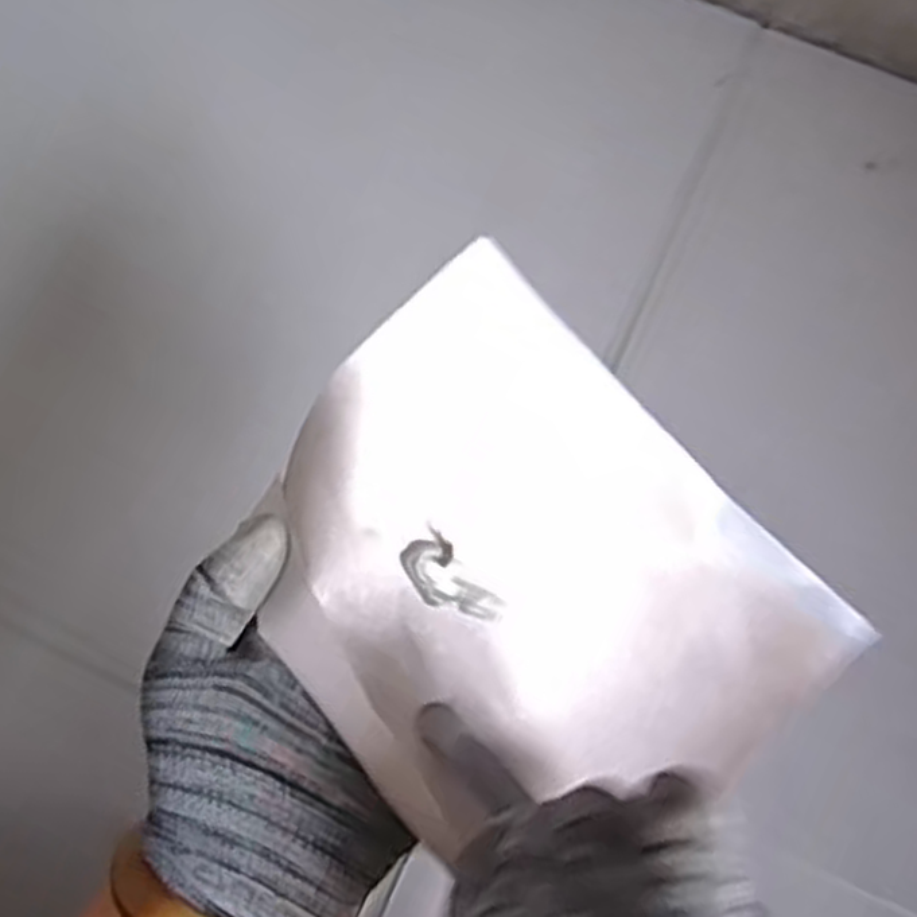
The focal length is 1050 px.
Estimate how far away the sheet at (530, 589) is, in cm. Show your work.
Edges: (328, 380), (727, 787)
True span ≈ 17.6 cm
Span in pixels = √((727 − 328)² + (787 − 380)²) = 570 px
Distance = focal length × true span ÷ span in pixels = 1050 × 17.6 ÷ 570 = 32.4 cm
